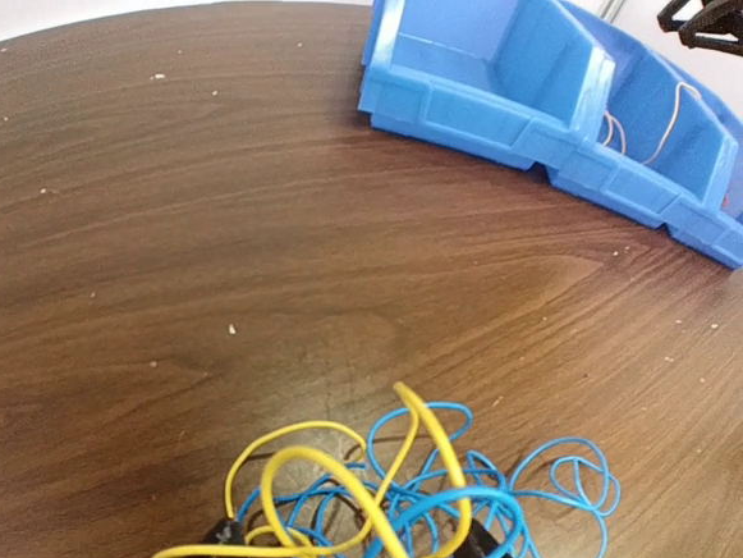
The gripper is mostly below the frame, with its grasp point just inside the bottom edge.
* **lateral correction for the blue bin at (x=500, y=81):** Right
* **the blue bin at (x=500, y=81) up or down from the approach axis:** Up
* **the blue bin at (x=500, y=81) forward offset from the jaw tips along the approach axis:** 14.8 inches
